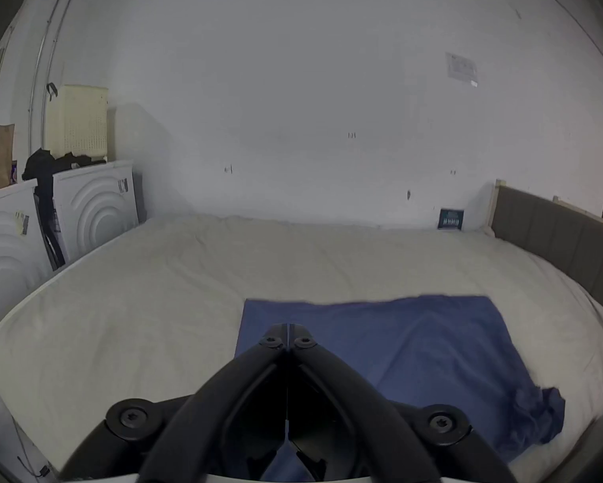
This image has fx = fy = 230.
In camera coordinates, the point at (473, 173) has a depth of 104.7 centimeters.
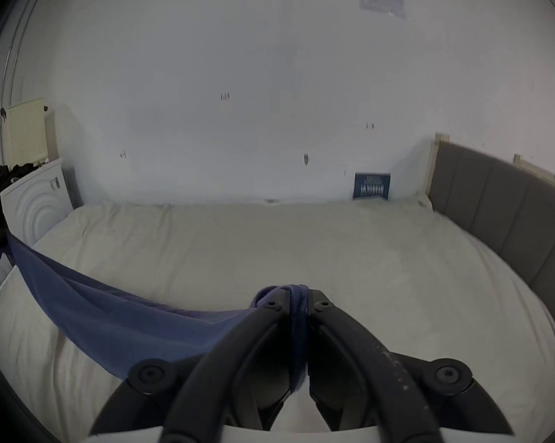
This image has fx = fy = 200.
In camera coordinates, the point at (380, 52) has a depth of 55.5 centimeters.
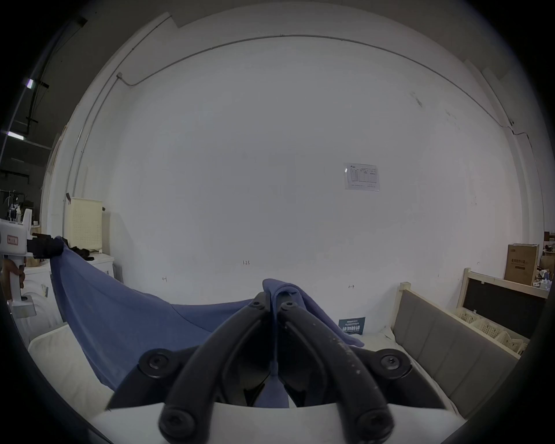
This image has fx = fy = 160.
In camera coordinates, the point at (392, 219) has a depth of 83.6 centimeters.
